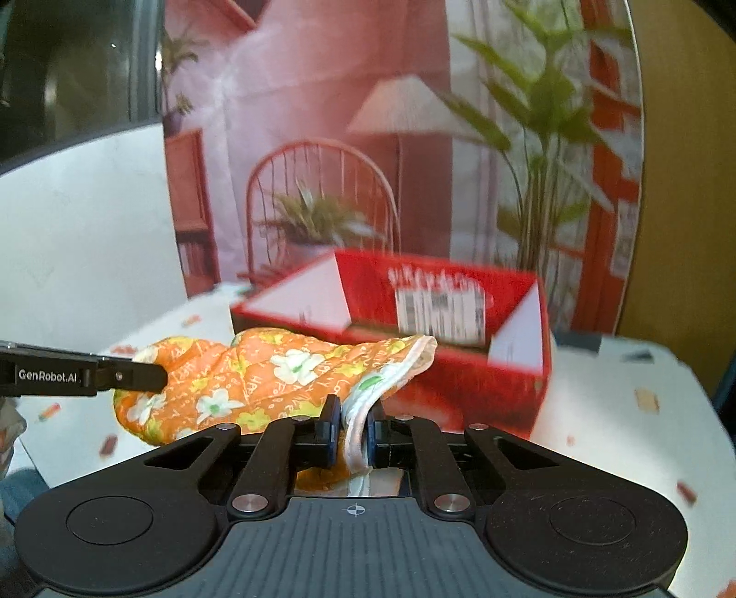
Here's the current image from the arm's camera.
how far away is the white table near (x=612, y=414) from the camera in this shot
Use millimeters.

337 mm

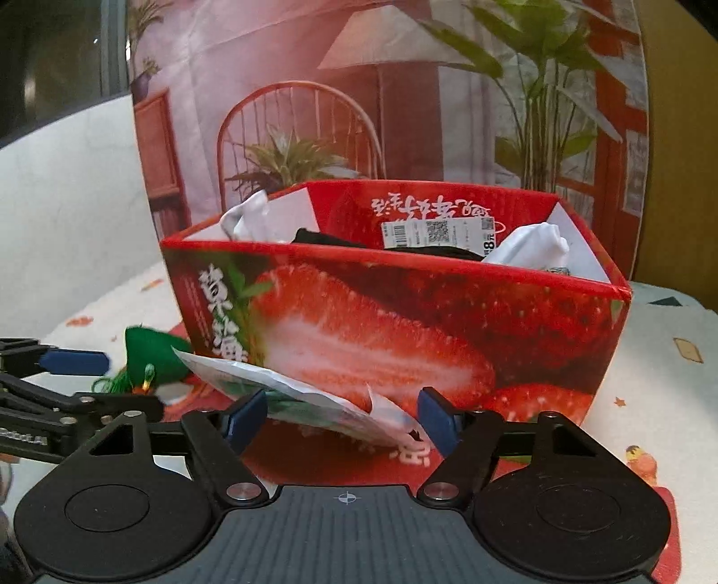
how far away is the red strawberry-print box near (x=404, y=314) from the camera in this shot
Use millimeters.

167 mm

